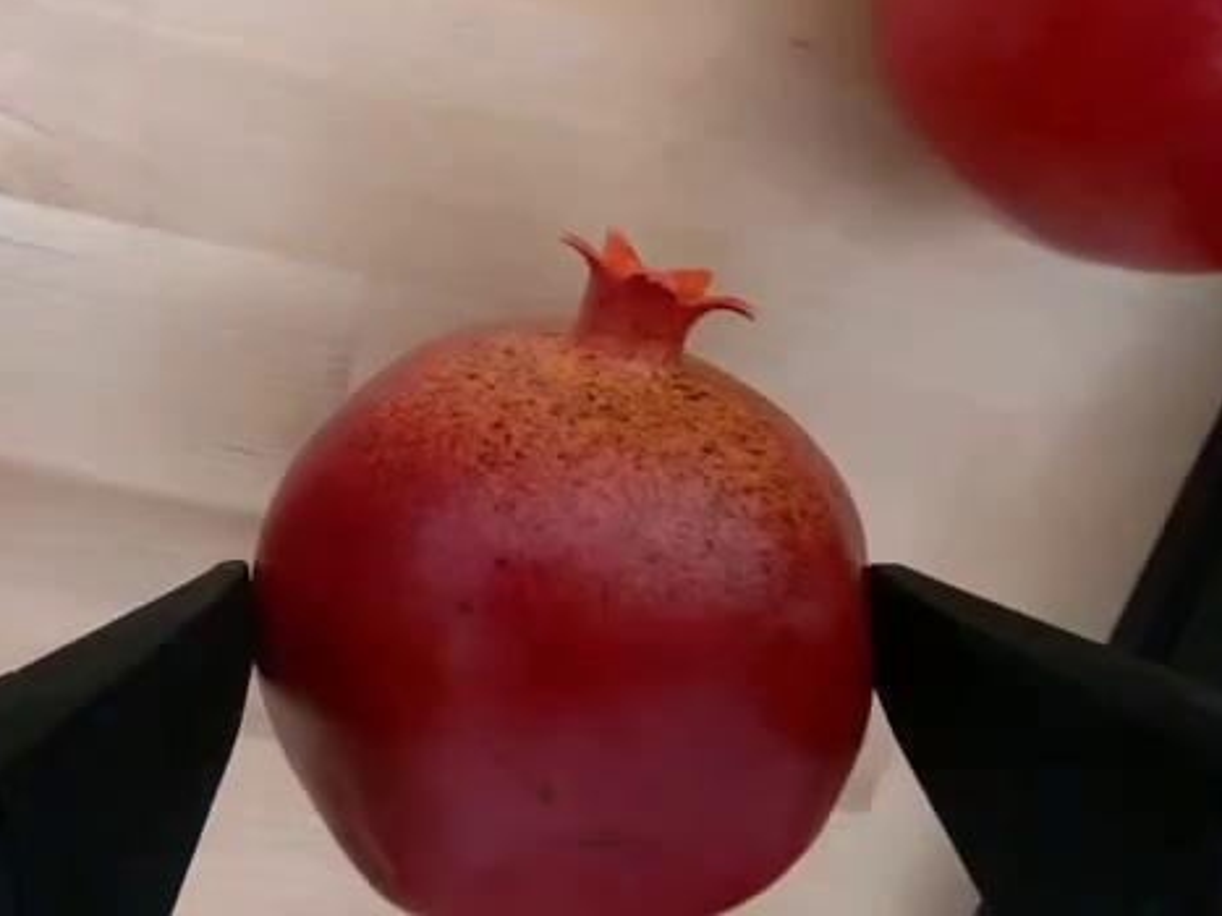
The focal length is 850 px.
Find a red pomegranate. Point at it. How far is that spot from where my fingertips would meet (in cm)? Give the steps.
Where the fingertips would meet: at (570, 596), depth ≈ 10.9 cm
Red pomegranate: at (561, 632), depth ≈ 7.9 cm
Ahead = object depth - fingertip depth = 7.9 - 10.9 = -3.0 cm
Right of the fingertips ≈ -0.4 cm
Down from the fingertips ≈ -0.2 cm
Distance = √(ahead² + right² + down²) = √((-3.0)² + (-0.4)² + (-0.2)²) = 3.0 cm
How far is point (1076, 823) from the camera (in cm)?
7.3
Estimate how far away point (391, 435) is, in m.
0.09
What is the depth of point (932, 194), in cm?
13.6
